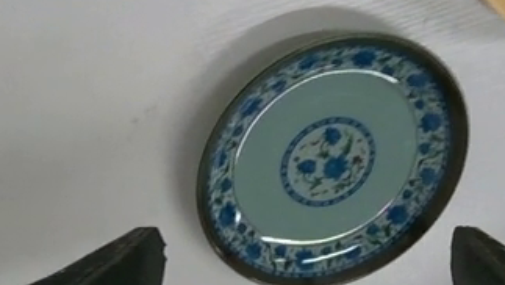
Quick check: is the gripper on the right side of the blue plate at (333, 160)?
Nope.
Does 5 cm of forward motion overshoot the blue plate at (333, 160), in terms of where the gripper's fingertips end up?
Nope.
